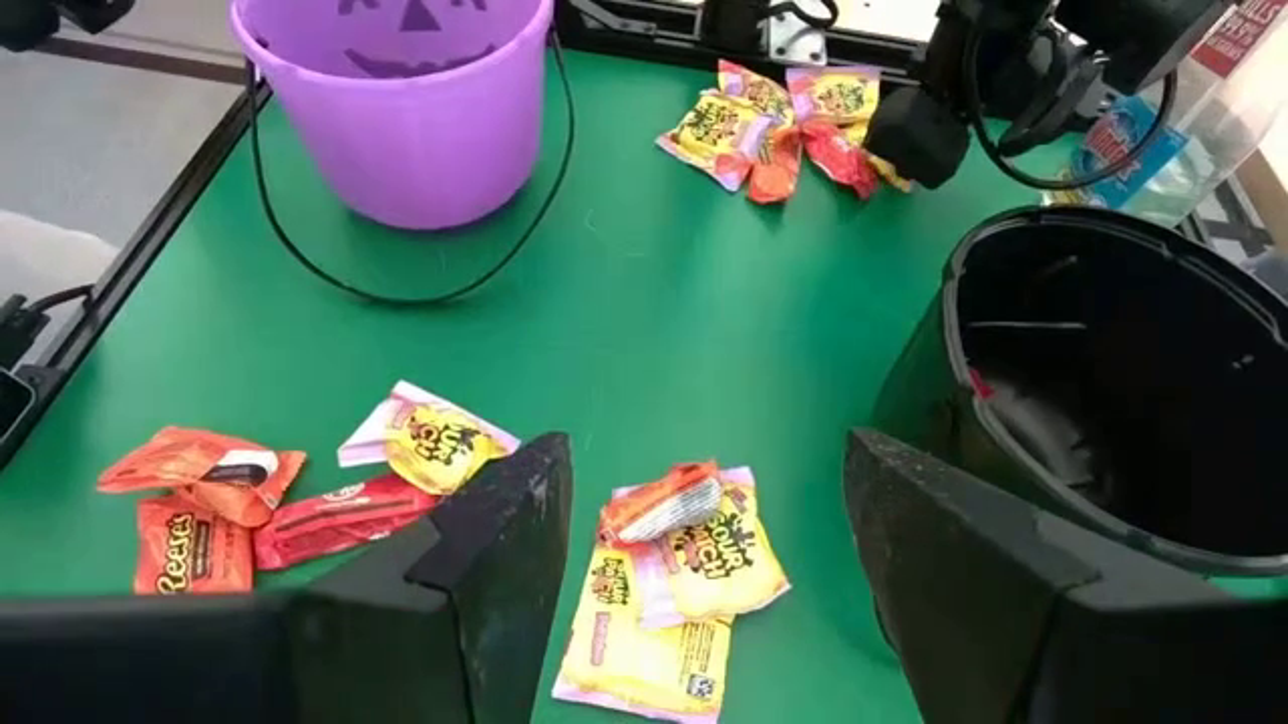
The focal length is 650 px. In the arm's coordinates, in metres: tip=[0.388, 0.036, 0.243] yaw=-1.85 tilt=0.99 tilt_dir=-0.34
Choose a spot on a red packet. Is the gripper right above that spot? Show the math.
Red packet: at (318, 525)
Spot straight below the gripper: (620, 700)
Error right in the picture ≈ -0.150 m
Error up in the picture ≈ 0.071 m
Picture right, in the arm's axes = (cos(yaw), sin(yaw)) = (cos(-1.85), sin(-1.85)) = (-0.276, -0.961)
Picture up, in the arm's axes = (-sin(yaw), cos(yaw)) = (0.961, -0.276)
Move = error right × picture right + error up × picture up = -0.150 × (-0.276, -0.961) + 0.071 × (0.961, -0.276) = (0.110, 0.125) m
Goal = tip + move = (0.388, 0.036) + (0.110, 0.125) = (0.498, 0.161) m
Length of the move = √(0.110² + 0.125²) = 0.167 m
Lined up (within 0.02 m)? 0.167 ≥ 0.02, so no
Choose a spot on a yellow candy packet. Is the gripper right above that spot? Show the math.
Yellow candy packet: at (640, 672)
Spot straight below the gripper: (620, 700)
Error right in the picture ≈ 0.009 m
Error up in the picture ≈ 0.011 m
Picture right, in the arm's axes = (cos(yaw), sin(yaw)) = (cos(-1.85), sin(-1.85)) = (-0.276, -0.961)
Picture up, in the arm's axes = (-sin(yaw), cos(yaw)) = (0.961, -0.276)
Move = error right × picture right + error up × picture up = 0.009 × (-0.276, -0.961) + 0.011 × (0.961, -0.276) = (0.008, -0.012) m
Goal = tip + move = (0.388, 0.036) + (0.008, -0.012) = (0.396, 0.024) m
Length of the move = √(0.008² + (-0.012)²) = 0.014 m
Lined up (within 0.02 m)? 0.014 < 0.02, so yes
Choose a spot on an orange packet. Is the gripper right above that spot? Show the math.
Orange packet: at (222, 471)
Spot straight below the gripper: (620, 700)
Error right in the picture ≈ -0.199 m
Error up in the picture ≈ 0.093 m
Picture right, in the arm's axes = (cos(yaw), sin(yaw)) = (cos(-1.85), sin(-1.85)) = (-0.276, -0.961)
Picture up, in the arm's axes = (-sin(yaw), cos(yaw)) = (0.961, -0.276)
Move = error right × picture right + error up × picture up = -0.199 × (-0.276, -0.961) + 0.093 × (0.961, -0.276) = (0.144, 0.166) m
Goal = tip + move = (0.388, 0.036) + (0.144, 0.166) = (0.532, 0.202) m
Length of the move = √(0.144² + 0.166²) = 0.220 m
Lined up (within 0.02 m)? 0.220 ≥ 0.02, so no
